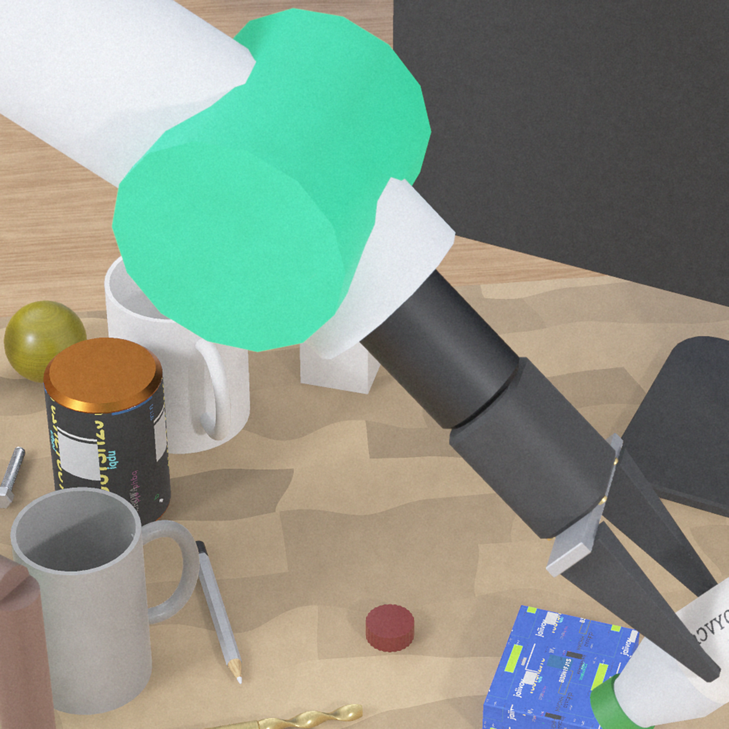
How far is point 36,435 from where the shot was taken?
1.62 m

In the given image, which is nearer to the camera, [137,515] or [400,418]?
[137,515]

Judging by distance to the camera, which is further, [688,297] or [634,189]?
[688,297]

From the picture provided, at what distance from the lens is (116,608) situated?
54.08 inches

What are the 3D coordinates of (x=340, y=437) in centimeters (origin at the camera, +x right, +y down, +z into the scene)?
(-1.6, 4.9, 161.5)

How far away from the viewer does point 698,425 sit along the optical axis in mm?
1609

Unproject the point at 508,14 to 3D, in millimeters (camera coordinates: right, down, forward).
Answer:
(90, -217, 1497)

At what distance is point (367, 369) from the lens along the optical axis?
64.45 inches

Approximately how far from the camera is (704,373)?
1652mm

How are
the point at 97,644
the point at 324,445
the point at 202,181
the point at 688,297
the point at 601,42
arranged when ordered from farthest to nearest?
1. the point at 688,297
2. the point at 324,445
3. the point at 601,42
4. the point at 97,644
5. the point at 202,181

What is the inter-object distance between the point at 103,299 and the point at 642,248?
136.1 centimetres

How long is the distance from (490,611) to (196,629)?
0.594 ft

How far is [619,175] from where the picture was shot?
1.53 meters

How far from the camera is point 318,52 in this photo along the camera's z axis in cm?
100.3

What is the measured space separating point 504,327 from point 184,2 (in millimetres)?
1766

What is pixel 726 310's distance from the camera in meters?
1.73

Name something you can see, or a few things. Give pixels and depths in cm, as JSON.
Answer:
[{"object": "bolt", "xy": [11, 477], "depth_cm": 156.8}, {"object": "ball", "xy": [40, 336], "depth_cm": 162.2}]

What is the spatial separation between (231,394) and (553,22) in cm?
32.6
